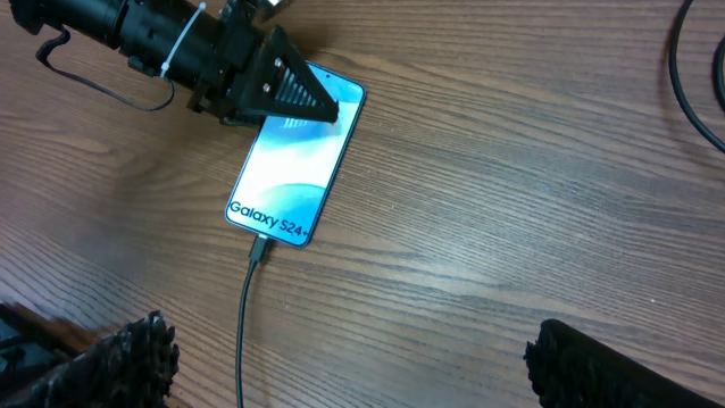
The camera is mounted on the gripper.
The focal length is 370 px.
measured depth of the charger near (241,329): 326 mm.
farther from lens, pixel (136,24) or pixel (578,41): Pixel (578,41).
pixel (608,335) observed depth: 258 mm.
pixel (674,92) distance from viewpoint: 266 mm.
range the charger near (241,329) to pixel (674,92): 389 mm.
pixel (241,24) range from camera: 249 mm.
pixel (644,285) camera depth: 259 mm.
